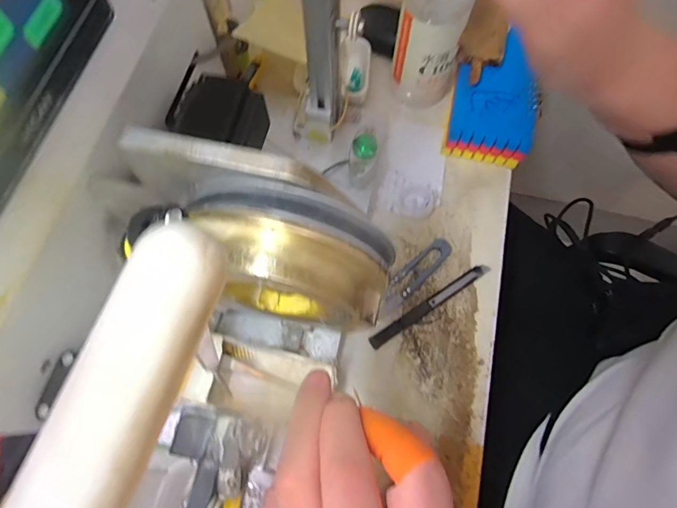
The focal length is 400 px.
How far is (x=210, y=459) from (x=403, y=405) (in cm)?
17.9

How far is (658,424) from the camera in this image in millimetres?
266

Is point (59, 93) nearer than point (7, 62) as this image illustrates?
No

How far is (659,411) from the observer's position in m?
0.269

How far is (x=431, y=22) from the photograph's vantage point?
347 millimetres

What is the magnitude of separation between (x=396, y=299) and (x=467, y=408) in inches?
4.23

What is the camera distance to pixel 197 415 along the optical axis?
0.749 feet

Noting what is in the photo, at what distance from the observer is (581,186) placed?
0.946 m

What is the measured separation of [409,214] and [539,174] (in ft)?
2.324

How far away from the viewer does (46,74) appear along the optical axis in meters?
0.160

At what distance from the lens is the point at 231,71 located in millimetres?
438

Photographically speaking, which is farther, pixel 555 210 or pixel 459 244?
pixel 555 210

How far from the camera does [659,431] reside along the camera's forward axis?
0.263m

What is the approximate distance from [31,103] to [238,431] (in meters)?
0.166

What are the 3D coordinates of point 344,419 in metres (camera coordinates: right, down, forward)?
(0.002, 0.071, 0.174)

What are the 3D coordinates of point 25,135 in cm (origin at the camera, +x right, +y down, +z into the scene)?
(-12.1, -4.6, 15.6)

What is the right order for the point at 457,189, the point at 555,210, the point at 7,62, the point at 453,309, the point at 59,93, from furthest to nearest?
the point at 555,210 → the point at 457,189 → the point at 453,309 → the point at 59,93 → the point at 7,62

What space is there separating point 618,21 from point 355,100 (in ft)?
0.741

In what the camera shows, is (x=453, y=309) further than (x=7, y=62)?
Yes

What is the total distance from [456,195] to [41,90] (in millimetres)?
340

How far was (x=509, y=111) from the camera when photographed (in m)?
0.393

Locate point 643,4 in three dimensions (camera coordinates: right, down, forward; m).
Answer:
(0.197, -0.161, 0.261)

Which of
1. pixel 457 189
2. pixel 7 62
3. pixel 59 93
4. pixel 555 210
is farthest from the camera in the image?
pixel 555 210
